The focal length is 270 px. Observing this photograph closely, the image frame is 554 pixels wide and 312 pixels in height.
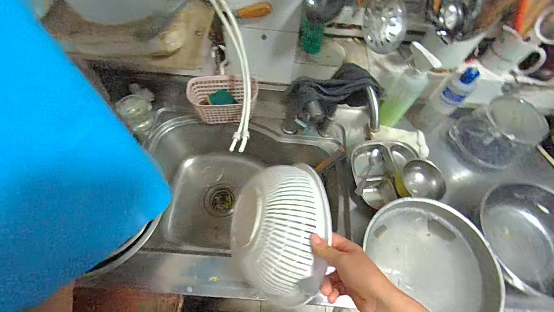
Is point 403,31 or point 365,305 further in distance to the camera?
point 403,31

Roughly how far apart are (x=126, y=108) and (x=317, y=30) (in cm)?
52.3

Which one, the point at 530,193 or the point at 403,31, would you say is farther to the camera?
the point at 530,193

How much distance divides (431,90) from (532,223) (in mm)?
395

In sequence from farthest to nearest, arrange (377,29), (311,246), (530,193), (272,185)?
(530,193) > (377,29) > (272,185) > (311,246)

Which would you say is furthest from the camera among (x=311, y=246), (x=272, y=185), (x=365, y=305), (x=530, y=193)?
(x=530, y=193)

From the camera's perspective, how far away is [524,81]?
70.5cm

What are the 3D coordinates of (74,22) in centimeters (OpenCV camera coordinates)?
(-31.0, -20.3, 41.2)

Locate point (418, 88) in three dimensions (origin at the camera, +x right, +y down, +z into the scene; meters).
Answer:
(0.331, -0.158, 0.633)

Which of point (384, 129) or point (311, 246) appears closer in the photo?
point (311, 246)

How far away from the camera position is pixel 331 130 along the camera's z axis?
75.1 cm

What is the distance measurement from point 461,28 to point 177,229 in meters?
0.891

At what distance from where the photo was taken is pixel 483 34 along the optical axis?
0.608 metres

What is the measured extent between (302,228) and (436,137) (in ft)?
1.906

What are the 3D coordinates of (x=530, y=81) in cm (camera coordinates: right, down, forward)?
(66.5, -19.5, 70.7)

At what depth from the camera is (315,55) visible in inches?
28.35

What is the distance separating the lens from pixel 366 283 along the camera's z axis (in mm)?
328

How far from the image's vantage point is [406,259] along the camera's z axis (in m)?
0.568

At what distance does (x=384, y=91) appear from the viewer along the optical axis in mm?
730

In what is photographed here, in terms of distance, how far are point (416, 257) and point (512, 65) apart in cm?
54.0

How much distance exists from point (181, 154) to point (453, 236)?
72.8 cm

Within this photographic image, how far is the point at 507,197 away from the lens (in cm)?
68.0

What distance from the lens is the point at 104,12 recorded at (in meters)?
0.441
